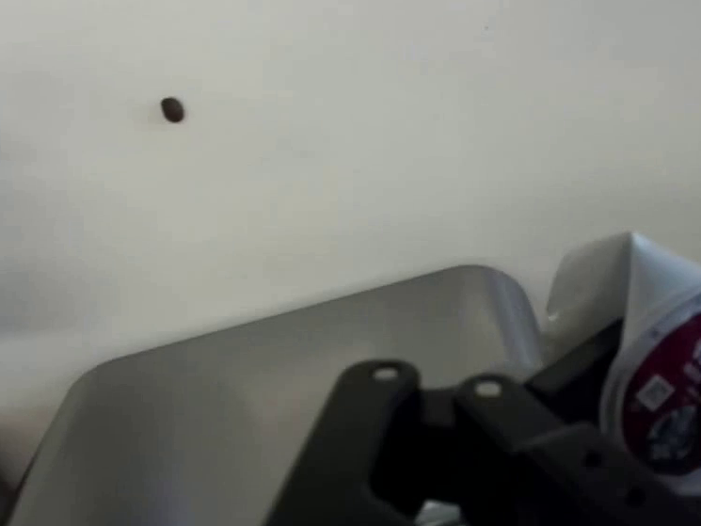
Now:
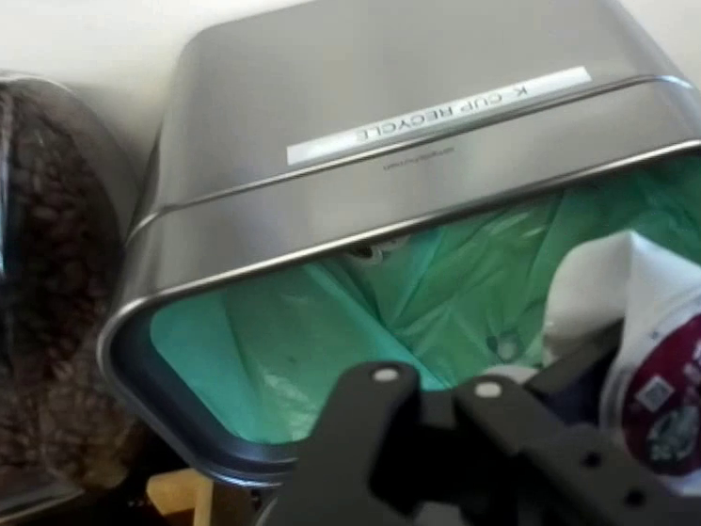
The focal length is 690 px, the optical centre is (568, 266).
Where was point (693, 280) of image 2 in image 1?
moved
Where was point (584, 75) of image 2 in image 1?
hidden
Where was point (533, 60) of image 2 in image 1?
hidden
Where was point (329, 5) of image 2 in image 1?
[232, 339]
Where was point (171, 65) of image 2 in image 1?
[62, 399]
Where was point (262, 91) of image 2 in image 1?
[116, 481]
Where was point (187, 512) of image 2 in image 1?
out of view
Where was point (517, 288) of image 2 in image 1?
out of view
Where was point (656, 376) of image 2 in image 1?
moved
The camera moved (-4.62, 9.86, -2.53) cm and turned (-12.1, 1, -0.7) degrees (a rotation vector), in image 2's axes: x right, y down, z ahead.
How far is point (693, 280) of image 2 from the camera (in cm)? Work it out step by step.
In image 1: it moved, so can't triangulate
Depth ≈ 14.7 cm
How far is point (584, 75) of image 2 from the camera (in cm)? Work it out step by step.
In image 1: hidden, so can't triangulate
Depth ≈ 27.2 cm
